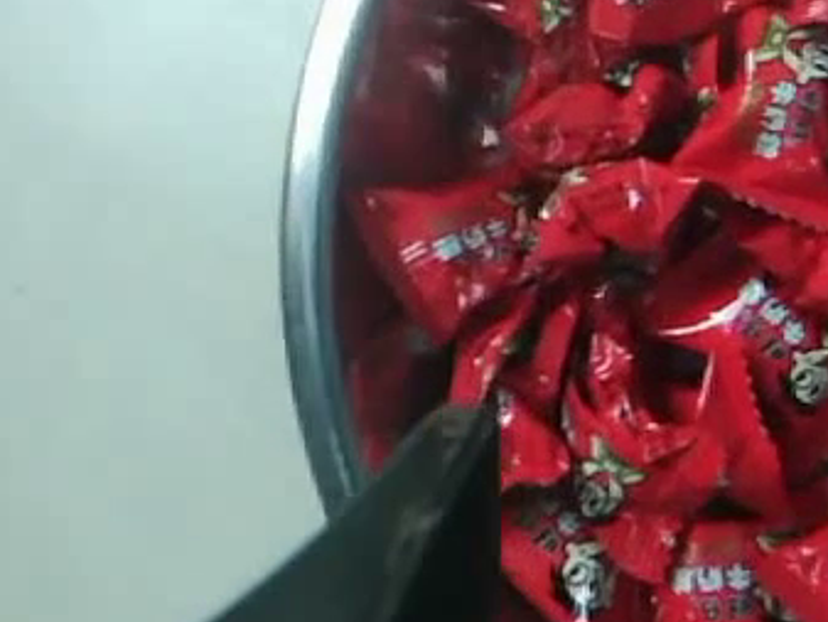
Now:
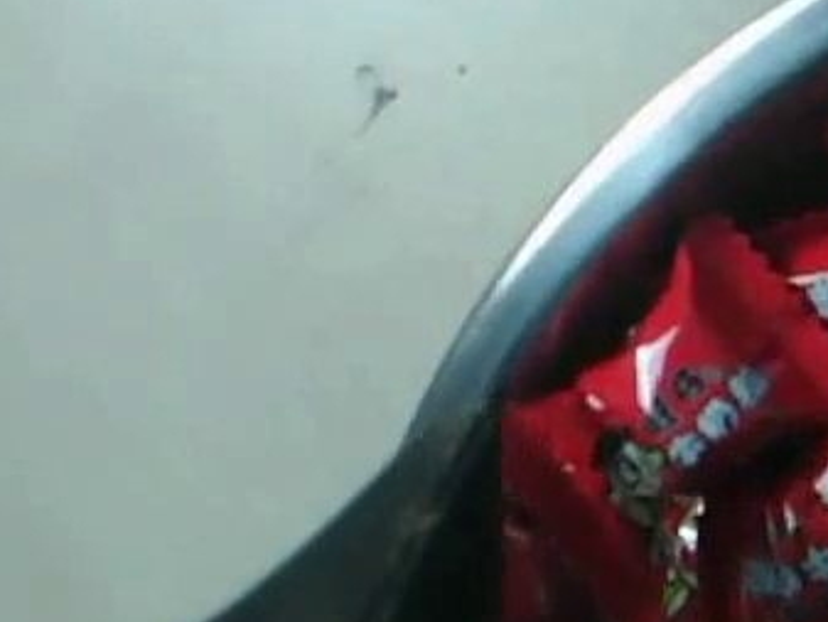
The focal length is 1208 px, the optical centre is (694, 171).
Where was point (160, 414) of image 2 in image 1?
out of view
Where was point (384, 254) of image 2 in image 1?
out of view
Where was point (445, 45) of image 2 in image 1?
out of view
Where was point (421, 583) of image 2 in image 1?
on the gripper
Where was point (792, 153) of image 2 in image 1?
out of view
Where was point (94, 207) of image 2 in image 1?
out of view
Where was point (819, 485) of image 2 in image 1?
out of view
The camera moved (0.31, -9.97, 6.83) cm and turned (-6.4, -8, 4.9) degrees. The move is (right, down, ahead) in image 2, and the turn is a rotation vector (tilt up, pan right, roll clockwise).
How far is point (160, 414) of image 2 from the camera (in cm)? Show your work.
Match in image 1: out of view, so can't triangulate
Depth by eye ≈ 19.6 cm
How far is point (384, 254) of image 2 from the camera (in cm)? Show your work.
Match in image 1: out of view, so can't triangulate
Depth by eye ≈ 18.3 cm
